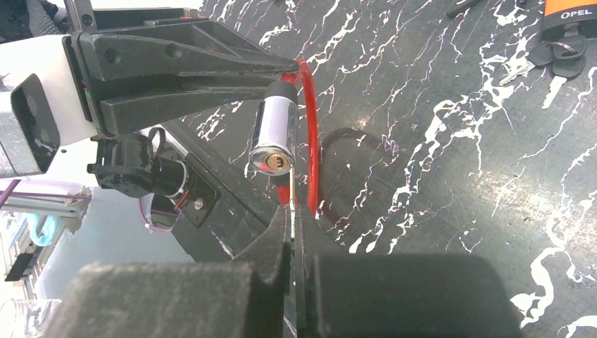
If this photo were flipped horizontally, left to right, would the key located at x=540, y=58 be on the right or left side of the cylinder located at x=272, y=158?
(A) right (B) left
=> (B) left
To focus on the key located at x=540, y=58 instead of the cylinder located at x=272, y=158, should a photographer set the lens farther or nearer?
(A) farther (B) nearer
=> (A) farther
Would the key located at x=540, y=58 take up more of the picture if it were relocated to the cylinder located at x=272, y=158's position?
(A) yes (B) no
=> (A) yes
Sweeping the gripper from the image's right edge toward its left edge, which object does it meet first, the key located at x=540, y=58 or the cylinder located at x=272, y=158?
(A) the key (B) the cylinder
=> (A) the key
